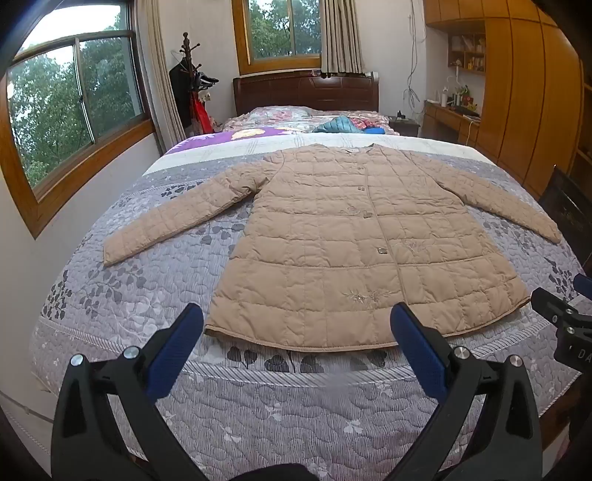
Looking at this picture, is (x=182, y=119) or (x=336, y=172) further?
(x=182, y=119)

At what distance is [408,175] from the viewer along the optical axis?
1.630 feet

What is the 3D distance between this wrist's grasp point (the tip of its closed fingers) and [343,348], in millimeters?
140

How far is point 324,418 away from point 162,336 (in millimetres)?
202

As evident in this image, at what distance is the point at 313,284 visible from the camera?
0.295 meters

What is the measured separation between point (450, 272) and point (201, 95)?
2.660 metres

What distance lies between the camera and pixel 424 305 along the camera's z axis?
0.258 meters

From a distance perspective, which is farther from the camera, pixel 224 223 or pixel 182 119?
pixel 182 119

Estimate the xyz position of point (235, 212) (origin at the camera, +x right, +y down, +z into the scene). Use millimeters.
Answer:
(-130, -65, 453)

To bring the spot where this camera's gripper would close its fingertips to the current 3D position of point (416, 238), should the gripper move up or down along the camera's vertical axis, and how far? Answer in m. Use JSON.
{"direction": "up", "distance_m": 0.045}

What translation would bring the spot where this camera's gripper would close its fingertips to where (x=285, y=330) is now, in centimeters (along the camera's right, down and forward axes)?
(-1.5, 6.6, 12.3)

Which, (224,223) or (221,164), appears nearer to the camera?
(224,223)

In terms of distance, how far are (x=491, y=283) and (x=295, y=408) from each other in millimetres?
330

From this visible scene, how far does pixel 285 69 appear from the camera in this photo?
85.67 inches

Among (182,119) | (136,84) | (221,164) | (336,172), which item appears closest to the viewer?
(336,172)

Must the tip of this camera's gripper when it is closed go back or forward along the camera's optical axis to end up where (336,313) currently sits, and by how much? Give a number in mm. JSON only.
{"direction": "forward", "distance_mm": 133}

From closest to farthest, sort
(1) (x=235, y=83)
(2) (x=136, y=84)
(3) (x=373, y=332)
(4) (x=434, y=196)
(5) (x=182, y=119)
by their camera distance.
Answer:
(3) (x=373, y=332) → (4) (x=434, y=196) → (2) (x=136, y=84) → (5) (x=182, y=119) → (1) (x=235, y=83)

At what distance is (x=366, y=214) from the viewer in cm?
39.5

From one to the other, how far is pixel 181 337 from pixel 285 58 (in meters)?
3.068

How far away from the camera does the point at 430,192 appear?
1.448 feet

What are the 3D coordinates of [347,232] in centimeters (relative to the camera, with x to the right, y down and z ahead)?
(8.0, -1.8, 36.0)

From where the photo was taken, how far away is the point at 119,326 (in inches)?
10.54

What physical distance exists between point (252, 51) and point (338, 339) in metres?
3.183

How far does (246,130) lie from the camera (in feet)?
3.937

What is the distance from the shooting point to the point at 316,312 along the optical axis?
0.266 metres

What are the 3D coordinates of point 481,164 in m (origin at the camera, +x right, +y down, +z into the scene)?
(0.687, -0.302, 0.609)

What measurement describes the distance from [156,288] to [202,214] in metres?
0.181
